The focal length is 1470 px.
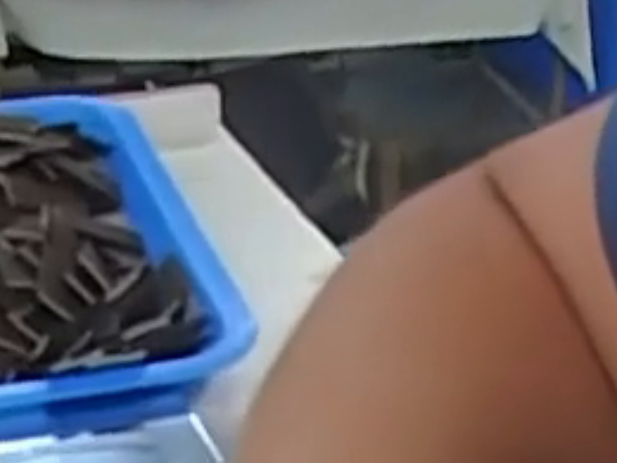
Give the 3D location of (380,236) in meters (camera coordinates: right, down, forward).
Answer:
(0.020, 0.001, 0.406)

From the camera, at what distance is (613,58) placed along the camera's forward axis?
259.1 cm

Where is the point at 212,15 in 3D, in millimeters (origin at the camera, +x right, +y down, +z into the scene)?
(-156, -350, 2367)

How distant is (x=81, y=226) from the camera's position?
2.100ft

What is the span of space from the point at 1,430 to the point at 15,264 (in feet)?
0.37

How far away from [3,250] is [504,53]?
199.8 centimetres

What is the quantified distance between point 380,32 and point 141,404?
199.4 cm

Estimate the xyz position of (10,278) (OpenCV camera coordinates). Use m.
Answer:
(-0.122, 0.019, 0.598)

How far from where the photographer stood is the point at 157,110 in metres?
0.78

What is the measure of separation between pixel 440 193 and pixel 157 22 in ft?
6.50

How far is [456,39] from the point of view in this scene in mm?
2511

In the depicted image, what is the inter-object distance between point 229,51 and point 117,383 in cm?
199.7

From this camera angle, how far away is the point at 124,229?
65.5 cm

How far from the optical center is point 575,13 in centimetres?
248.4

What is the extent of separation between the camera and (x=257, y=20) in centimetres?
237.2

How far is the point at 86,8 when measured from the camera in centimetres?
226.3

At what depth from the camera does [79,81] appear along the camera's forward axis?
8.969 feet
